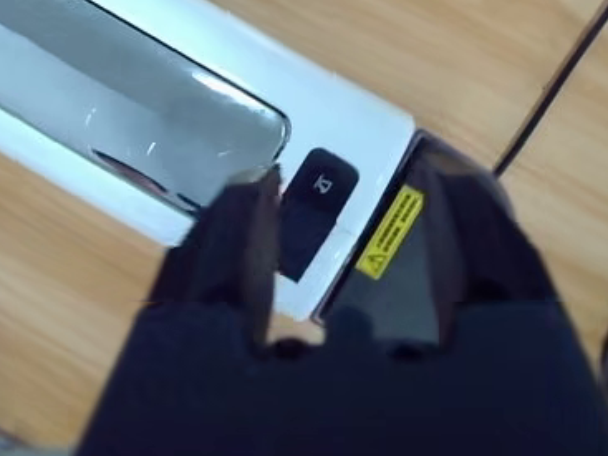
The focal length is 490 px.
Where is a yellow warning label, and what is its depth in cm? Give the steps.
Pixel: (396, 223)
Opposite edges: (366, 273), (415, 192)
Span in pixels = sqrt((415 - 366)^2 + (273 - 192)^2) = 95 px
Real span: about 4.4 cm
Distance = focal length * real span / span in pixels = 490 * 4.4 / 95 = 22.7 cm
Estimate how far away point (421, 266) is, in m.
0.228
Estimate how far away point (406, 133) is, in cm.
19.1
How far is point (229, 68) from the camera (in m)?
0.181
